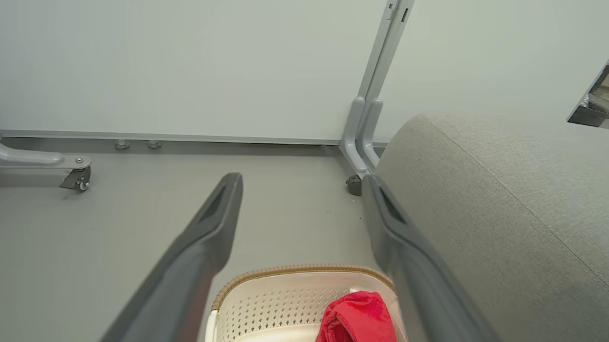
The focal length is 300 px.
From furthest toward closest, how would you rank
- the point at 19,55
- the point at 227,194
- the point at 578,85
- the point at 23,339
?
1. the point at 578,85
2. the point at 19,55
3. the point at 23,339
4. the point at 227,194

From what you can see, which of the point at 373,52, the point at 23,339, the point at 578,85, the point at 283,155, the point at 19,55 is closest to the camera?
the point at 23,339

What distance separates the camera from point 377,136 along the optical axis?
3.382 feet

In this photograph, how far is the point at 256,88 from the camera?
2.646 feet

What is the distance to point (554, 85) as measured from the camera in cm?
111.5

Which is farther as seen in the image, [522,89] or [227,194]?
[522,89]

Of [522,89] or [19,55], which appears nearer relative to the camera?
[19,55]

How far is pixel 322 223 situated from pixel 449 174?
0.346m

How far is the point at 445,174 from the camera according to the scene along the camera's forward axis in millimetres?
539

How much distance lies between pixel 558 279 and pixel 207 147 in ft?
2.868

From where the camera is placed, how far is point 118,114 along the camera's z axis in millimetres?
737

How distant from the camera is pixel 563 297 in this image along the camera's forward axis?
0.358m

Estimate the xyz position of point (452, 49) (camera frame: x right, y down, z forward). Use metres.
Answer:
(0.445, -0.366, 0.902)

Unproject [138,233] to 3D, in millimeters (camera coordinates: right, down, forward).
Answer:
(-361, 137, 631)

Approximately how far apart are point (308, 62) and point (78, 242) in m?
0.683

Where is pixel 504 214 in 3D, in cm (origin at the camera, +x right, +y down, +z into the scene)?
(29.1, 6.3, 44.1)

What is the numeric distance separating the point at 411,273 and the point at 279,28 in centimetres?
76.4

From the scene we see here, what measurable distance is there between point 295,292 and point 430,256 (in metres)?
0.458

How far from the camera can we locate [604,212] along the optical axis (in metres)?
0.406

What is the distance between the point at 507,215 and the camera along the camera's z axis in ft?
1.437

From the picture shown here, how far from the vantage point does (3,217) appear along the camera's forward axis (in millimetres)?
580

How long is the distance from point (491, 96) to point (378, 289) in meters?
0.901

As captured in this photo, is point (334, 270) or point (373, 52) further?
point (373, 52)
